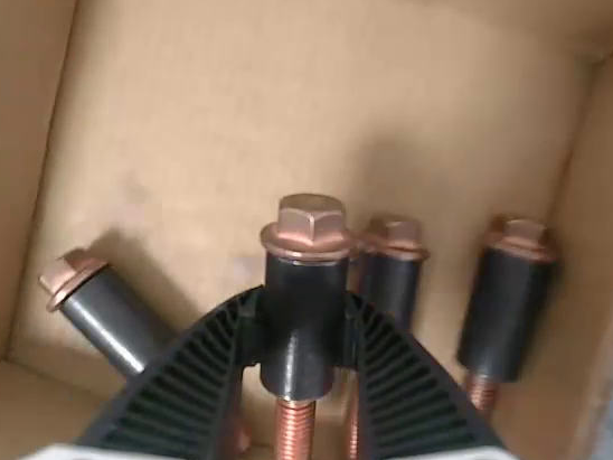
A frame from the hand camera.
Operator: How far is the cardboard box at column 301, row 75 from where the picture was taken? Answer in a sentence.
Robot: The cardboard box at column 301, row 75 appears at a camera distance of 14.7 cm.
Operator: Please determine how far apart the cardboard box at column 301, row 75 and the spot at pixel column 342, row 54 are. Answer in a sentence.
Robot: Measured point to point, the cardboard box at column 301, row 75 and the spot at pixel column 342, row 54 are 1.4 cm apart.
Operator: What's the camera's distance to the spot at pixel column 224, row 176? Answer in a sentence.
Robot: The spot at pixel column 224, row 176 is at a depth of 15.0 cm.
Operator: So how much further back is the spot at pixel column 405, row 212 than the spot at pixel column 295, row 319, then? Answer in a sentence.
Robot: Relative to the spot at pixel column 295, row 319, the spot at pixel column 405, row 212 is further back by 4.3 cm.
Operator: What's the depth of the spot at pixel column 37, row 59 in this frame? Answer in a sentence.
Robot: The spot at pixel column 37, row 59 is at a depth of 13.6 cm.
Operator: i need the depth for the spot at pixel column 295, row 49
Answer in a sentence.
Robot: The camera is separated from the spot at pixel column 295, row 49 by 14.7 cm.
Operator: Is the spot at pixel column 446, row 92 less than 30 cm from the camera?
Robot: yep
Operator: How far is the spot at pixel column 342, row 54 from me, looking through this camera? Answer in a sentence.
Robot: From the lens, the spot at pixel column 342, row 54 is about 14.6 cm away.
